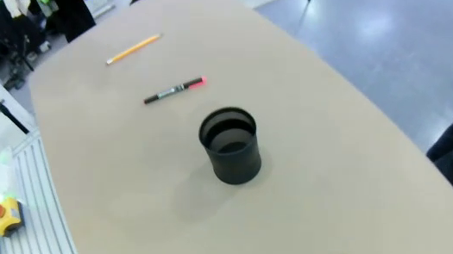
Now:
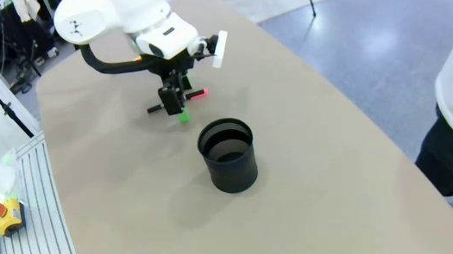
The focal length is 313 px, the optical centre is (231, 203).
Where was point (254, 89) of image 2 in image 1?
[255, 76]
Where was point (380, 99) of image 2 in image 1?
[379, 82]
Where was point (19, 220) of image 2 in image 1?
[18, 220]
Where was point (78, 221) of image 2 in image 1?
[78, 219]
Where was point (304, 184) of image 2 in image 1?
[309, 173]
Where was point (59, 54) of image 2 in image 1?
[52, 48]
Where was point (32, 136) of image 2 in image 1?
[27, 132]
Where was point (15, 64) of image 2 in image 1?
[7, 60]
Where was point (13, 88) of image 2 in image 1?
[6, 84]
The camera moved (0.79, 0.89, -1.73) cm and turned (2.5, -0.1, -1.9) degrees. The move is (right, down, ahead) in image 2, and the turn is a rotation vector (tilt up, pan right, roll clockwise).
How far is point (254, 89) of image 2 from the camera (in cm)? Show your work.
In image 1: (255, 76)
Lens distortion: too large to triangulate
Estimated depth: about 61.5 cm
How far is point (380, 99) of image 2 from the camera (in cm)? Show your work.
In image 1: (379, 82)
Lens distortion: too large to triangulate
Estimated depth: about 173.2 cm
